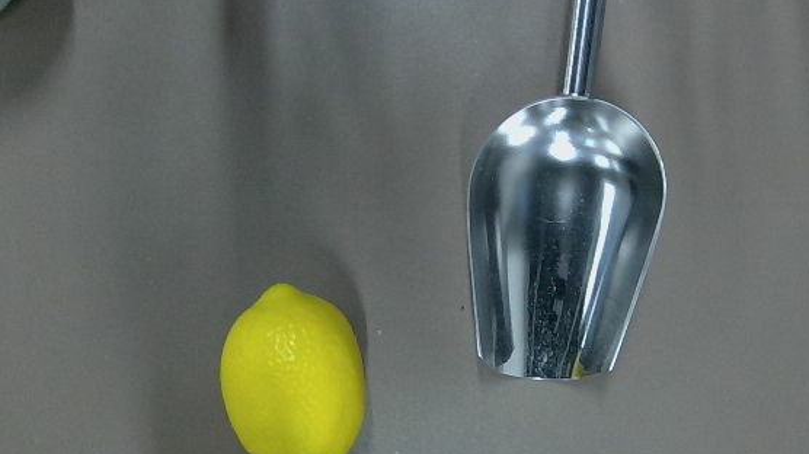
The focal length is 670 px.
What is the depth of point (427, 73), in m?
0.364
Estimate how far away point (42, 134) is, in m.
0.349
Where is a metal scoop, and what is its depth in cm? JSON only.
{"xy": [568, 184], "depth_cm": 33.0}
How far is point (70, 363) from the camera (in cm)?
34.5
